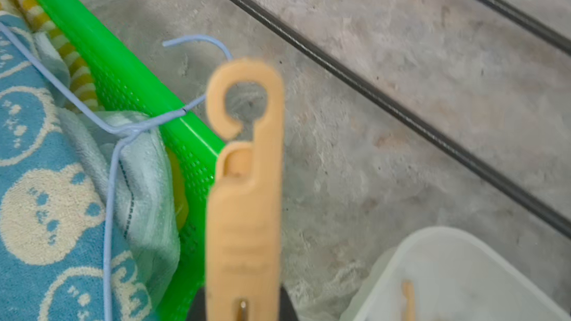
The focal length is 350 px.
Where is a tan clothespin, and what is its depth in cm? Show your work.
Location: (246, 193)
Opposite edges: (205, 239), (280, 239)
Span in the image = 280 - 205 = 75 px
Actual span ≈ 1.4 cm
Distance from the camera = focal length * actual span / span in the image = 350 * 1.4 / 75 = 6.5 cm
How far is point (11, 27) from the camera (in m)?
0.260
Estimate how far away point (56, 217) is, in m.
0.199
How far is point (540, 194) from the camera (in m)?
0.347
